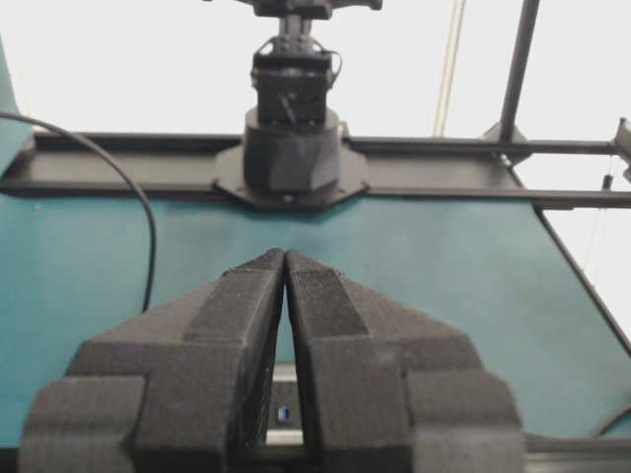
Question: What's the depth to the spot at pixel (589, 249)?
Answer: Around 73.8 cm.

Question: What's the depth to the spot at pixel (507, 358)?
Answer: Around 56.3 cm.

Question: What's the depth to the spot at pixel (163, 169)?
Answer: Around 88.6 cm.

